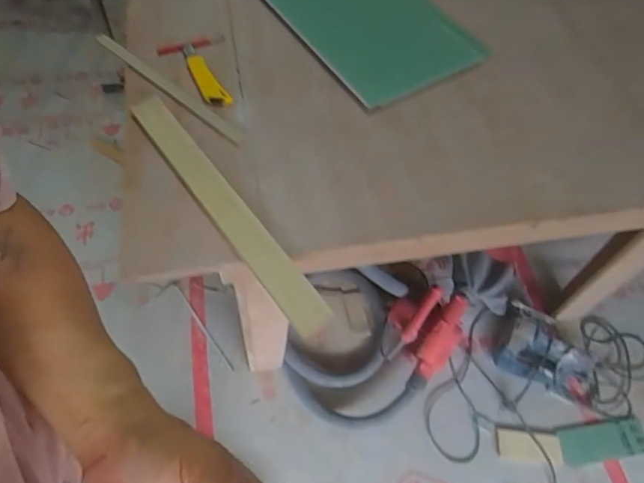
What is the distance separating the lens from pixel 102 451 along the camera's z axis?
0.28 metres

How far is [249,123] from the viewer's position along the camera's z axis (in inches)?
30.20

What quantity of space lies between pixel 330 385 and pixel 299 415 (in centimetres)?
12.0

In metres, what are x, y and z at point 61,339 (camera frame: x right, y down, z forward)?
(-0.181, 0.068, 0.314)

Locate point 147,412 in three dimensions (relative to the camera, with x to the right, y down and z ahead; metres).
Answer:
(-0.114, 0.110, 0.296)

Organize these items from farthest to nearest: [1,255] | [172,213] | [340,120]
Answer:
[340,120] → [172,213] → [1,255]

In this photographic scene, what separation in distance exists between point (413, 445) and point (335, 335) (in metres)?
0.36

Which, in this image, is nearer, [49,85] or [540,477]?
[540,477]

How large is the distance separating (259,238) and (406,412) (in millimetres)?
831

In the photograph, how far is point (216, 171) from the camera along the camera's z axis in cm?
69.3

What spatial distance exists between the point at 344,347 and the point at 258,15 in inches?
35.46

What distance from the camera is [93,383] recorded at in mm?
304

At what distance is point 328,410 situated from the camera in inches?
49.04

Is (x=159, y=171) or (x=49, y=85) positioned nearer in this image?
(x=159, y=171)

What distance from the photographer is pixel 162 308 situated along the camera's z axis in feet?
4.50

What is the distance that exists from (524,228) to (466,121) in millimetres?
198

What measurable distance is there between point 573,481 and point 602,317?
1.662 ft

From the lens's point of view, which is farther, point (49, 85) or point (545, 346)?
point (49, 85)

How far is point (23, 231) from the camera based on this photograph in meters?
0.33

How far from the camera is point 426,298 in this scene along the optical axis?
1266mm

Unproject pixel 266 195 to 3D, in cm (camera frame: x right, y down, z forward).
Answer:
(-8.3, -6.9, 67.9)

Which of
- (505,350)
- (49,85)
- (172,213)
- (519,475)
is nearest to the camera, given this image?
(172,213)

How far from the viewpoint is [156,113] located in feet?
2.41
